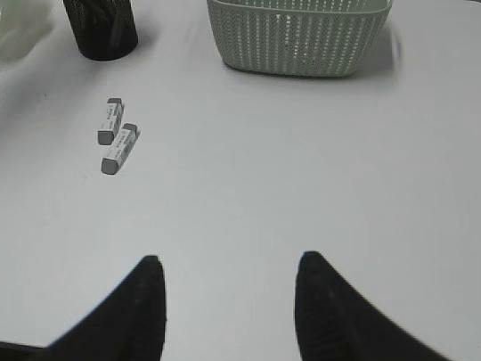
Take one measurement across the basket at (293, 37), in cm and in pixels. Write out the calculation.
True size ≈ 17.0 cm
Opposite edges: (215, 38), (375, 38)
Size in pixels = 375 - 215 = 160 px
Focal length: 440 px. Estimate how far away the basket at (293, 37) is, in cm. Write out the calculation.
Depth = focal length · true size / size in pixels = 440 · 17.0 / 160 = 46.8 cm
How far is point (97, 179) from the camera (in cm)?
41.7
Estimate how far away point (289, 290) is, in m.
0.346
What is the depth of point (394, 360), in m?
0.072
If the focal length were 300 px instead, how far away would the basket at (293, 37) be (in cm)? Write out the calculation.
Depth = focal length · true size / size in pixels = 300 · 17.0 / 160 = 31.9 cm
